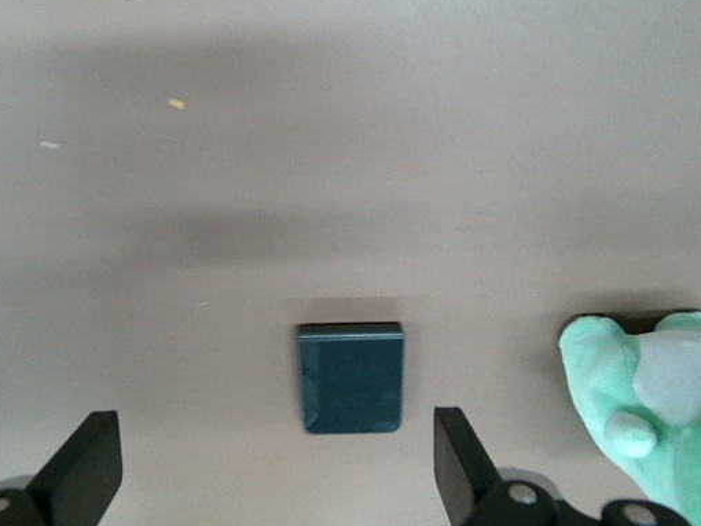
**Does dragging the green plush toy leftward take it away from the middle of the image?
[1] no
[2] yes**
1

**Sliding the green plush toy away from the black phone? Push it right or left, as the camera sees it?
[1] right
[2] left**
1

